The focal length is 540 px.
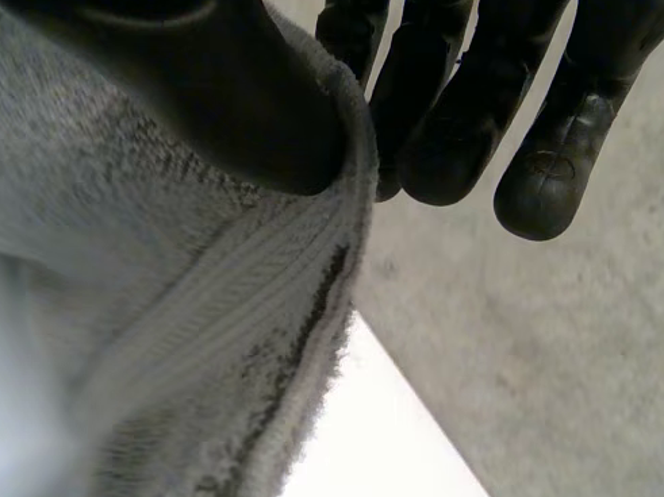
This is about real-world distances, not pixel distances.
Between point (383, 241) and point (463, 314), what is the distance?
0.463 ft

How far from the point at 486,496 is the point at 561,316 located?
25.8cm

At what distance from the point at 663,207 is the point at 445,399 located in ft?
1.16

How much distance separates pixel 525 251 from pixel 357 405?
26.9 centimetres

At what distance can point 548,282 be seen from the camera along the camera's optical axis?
2.024ft

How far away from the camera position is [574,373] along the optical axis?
0.62 m

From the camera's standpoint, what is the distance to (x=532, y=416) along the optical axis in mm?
647

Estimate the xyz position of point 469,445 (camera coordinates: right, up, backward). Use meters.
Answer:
(0.182, -0.259, -0.691)

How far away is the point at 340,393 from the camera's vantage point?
0.61 metres

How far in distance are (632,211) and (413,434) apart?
36.6 centimetres

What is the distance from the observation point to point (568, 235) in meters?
0.60

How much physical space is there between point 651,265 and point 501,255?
0.16 m

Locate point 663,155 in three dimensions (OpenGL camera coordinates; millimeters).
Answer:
(354, 99, -543)

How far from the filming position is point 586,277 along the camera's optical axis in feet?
1.96

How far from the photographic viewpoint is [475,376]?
26.58 inches

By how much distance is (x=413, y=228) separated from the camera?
68.8 centimetres

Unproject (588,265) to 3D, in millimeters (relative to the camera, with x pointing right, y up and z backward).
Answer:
(295, -20, -593)

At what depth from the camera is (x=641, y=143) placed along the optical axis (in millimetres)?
551
